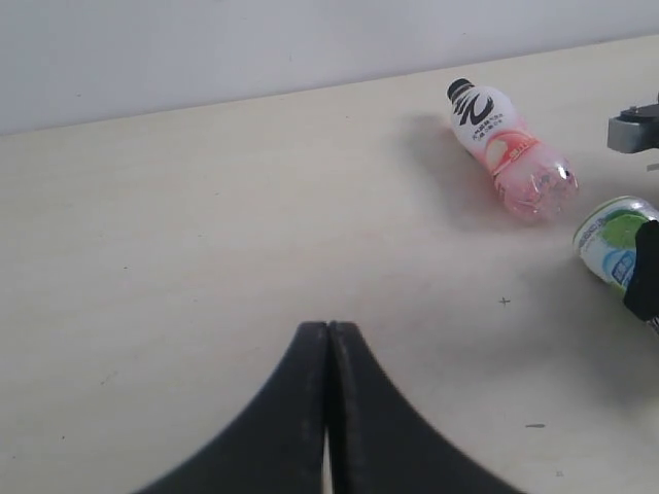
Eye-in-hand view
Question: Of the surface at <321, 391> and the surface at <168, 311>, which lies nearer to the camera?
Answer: Closer: the surface at <321, 391>

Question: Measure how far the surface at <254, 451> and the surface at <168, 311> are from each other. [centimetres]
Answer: I get 37.5 cm.

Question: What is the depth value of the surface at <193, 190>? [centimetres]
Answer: Somewhere near 52.8 cm.

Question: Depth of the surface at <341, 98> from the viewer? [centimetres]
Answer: 66.0 cm or so.

